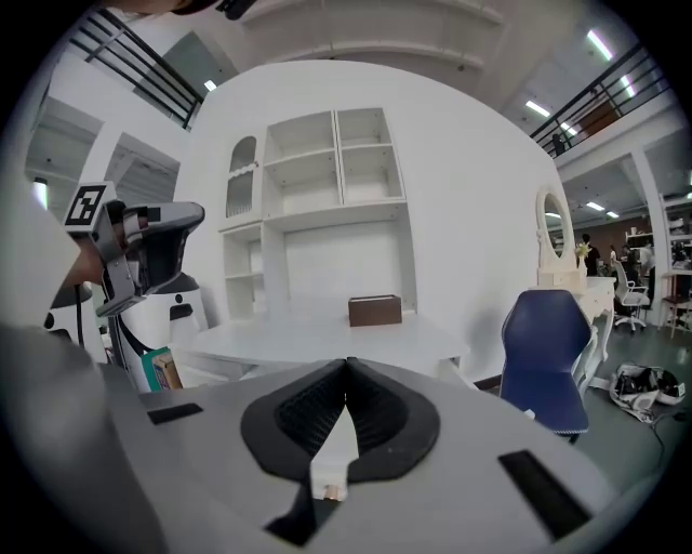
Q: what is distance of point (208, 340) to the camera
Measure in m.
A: Point (208, 340) is at a depth of 0.475 m.
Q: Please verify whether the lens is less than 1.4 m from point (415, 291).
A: Yes.
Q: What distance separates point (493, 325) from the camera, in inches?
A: From the viewpoint of this photo, point (493, 325) is 33.8 in away.
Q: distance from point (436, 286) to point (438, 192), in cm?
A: The distance from point (436, 286) to point (438, 192) is 57.6 cm.
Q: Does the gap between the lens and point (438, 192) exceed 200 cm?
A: No.
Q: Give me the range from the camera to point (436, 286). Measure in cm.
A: Point (436, 286) has a depth from the camera of 88.1 cm.
